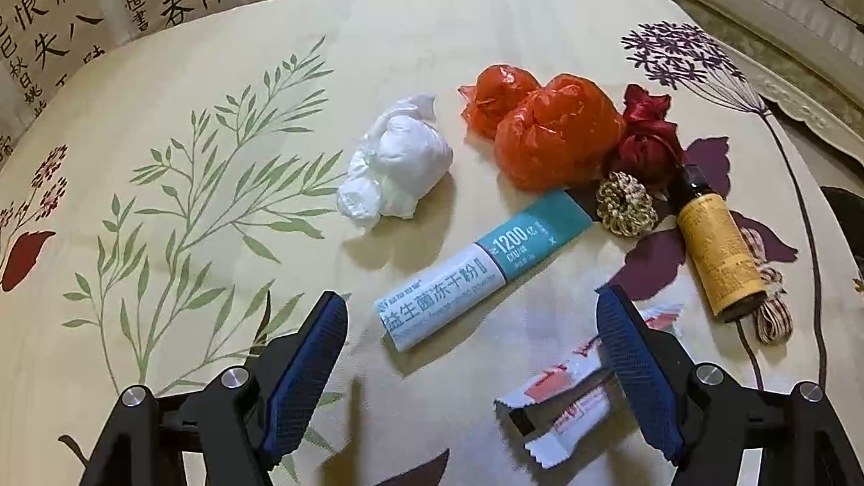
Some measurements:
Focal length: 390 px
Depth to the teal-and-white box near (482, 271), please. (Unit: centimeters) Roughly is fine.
Somewhere near 14 cm.

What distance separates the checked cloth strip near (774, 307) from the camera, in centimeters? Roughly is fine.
That's 12 cm.

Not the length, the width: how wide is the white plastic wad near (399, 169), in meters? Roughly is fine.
The white plastic wad near (399, 169): about 0.04 m.

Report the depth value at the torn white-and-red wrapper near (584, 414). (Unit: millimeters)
About 114 mm from the camera.

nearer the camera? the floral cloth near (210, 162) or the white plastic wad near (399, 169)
Going with the white plastic wad.

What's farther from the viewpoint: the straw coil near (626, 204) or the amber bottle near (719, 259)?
The farther one is the straw coil.

